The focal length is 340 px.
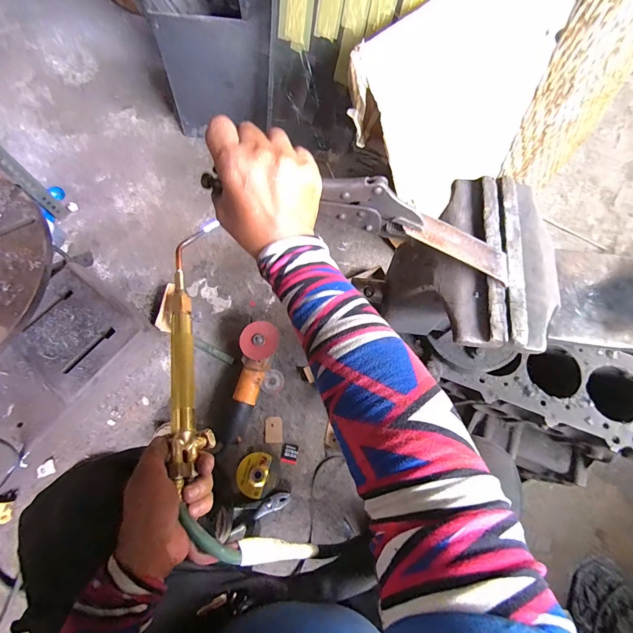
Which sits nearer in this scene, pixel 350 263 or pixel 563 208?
pixel 350 263

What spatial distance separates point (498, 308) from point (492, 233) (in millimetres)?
88

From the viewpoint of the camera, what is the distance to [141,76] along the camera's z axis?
1.219m

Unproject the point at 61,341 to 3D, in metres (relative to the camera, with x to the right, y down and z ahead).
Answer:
(-0.632, 0.062, 0.832)

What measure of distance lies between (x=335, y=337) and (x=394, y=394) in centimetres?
5.8

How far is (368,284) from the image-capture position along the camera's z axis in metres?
0.483

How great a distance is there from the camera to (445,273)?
0.364 meters

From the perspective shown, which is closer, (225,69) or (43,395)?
(43,395)

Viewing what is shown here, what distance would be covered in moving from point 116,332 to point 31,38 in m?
1.338

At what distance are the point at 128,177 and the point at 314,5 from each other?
0.731 m

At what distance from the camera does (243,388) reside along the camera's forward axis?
79.7cm

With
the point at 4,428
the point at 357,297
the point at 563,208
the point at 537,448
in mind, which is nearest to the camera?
the point at 357,297

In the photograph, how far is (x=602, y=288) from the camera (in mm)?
429

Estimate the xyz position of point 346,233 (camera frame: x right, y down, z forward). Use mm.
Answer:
(89, -251, 1012)

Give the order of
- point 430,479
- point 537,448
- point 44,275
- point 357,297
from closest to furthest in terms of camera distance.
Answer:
1. point 430,479
2. point 357,297
3. point 44,275
4. point 537,448

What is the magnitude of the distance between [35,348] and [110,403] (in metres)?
0.216

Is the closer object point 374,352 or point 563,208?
point 374,352

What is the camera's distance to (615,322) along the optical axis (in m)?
0.418

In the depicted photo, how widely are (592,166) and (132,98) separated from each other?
1.593 meters

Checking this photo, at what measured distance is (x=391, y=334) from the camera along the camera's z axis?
24.2cm

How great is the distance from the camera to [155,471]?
0.341m

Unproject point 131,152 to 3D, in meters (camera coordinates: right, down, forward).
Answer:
(-0.609, -0.538, 1.106)

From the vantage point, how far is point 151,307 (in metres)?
0.947
